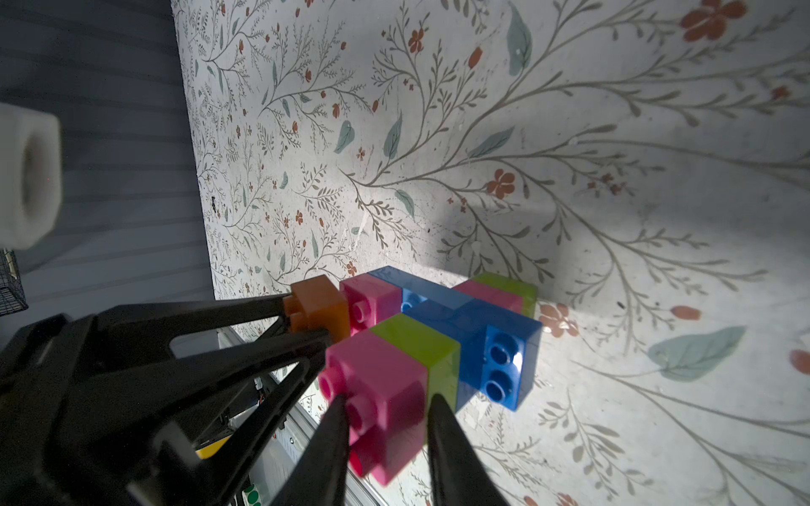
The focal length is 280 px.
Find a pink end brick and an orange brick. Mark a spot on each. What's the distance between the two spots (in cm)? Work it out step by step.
Pink end brick: pixel (487, 294), depth ≈ 14.7 cm
Orange brick: pixel (316, 306), depth ≈ 12.7 cm
Gap in the image plane ≈ 8.4 cm
Depth gap = 14.7 - 12.7 = 2.0 cm
Total distance = √(gap in the image plane² + depth gap²) = √(8.4² + 2.0²) = 8.6 cm
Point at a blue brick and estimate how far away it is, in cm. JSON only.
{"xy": [420, 290], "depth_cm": 14.6}
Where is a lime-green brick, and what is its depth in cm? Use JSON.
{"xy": [434, 350], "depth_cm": 10.1}
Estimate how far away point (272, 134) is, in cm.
34.9
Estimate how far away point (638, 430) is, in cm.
13.6
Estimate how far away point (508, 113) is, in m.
0.153
